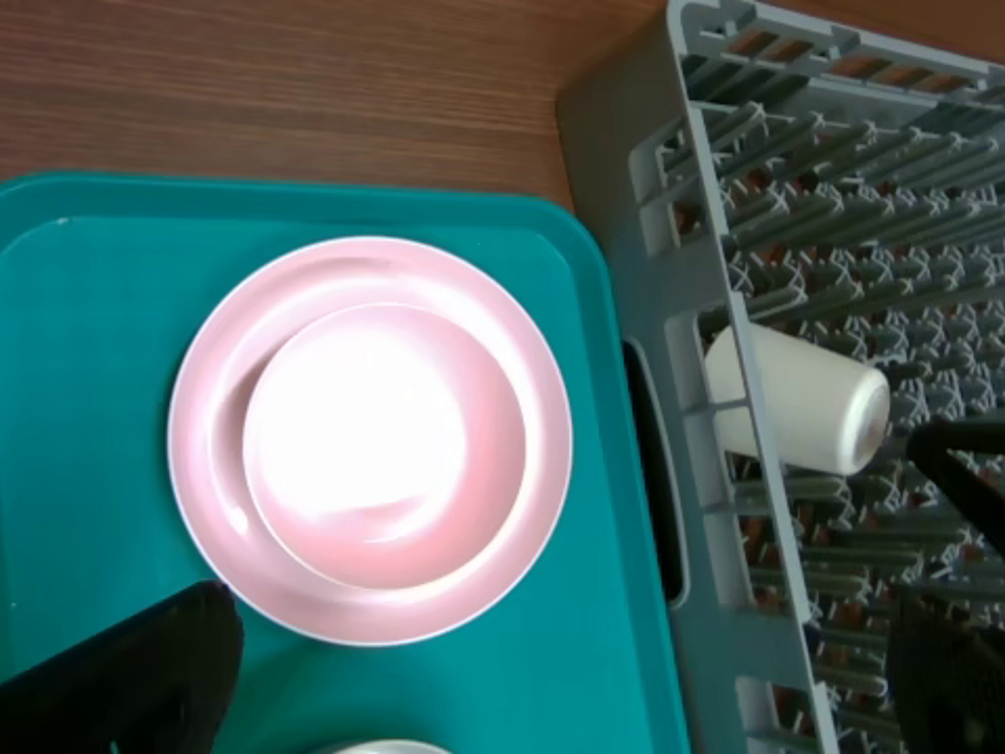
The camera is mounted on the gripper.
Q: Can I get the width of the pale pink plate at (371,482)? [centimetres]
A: 18.3 centimetres
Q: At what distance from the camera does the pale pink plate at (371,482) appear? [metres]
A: 0.317 metres
